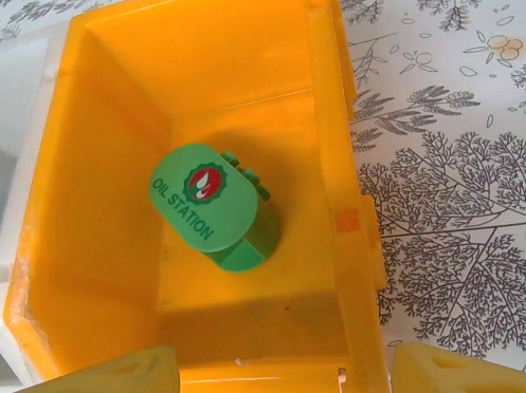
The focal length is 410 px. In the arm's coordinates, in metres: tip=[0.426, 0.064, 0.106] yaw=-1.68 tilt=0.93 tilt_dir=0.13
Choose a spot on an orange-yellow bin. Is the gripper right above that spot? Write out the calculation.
Orange-yellow bin: at (231, 61)
Spot straight below the gripper: (327, 376)
Gap right in the picture ≈ -0.039 m
Gap up in the picture ≈ 0.147 m
Picture right, in the arm's axes = (cos(yaw), sin(yaw)) = (cos(-1.68), sin(-1.68)) = (-0.109, -0.994)
Picture up, in the arm's axes = (-sin(yaw), cos(yaw)) = (0.994, -0.109)
Move = gap right * picture right + gap up * picture up = -0.039 * (-0.109, -0.994) + 0.147 * (0.994, -0.109) = (0.150, 0.023) m
Target = tip + move = (0.426, 0.064) + (0.150, 0.023) = (0.576, 0.087) m
Distance to move = sqrt(0.150^2 + 0.023^2) = 0.152 m
Lined up (within 0.02 m)? 0.152 >= 0.02, so no
